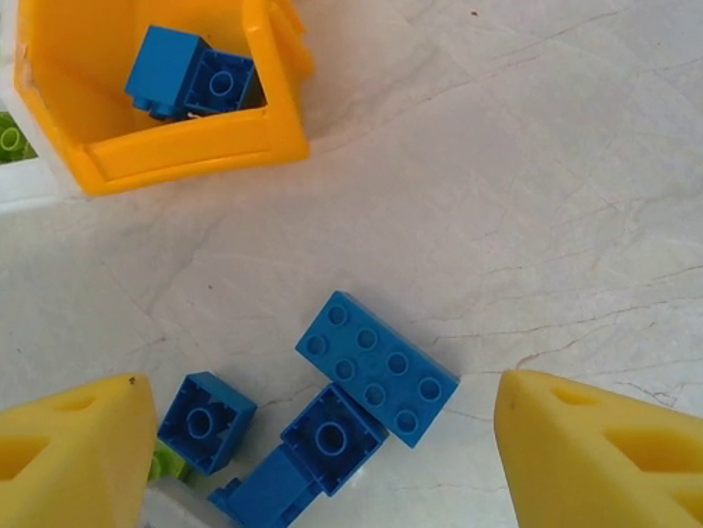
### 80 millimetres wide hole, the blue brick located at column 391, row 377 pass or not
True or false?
true

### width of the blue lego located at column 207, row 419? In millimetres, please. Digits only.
35

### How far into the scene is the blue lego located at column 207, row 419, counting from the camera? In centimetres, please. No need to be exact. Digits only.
25

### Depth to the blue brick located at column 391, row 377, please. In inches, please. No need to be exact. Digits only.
9

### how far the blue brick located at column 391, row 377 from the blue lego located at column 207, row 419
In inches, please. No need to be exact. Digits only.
4

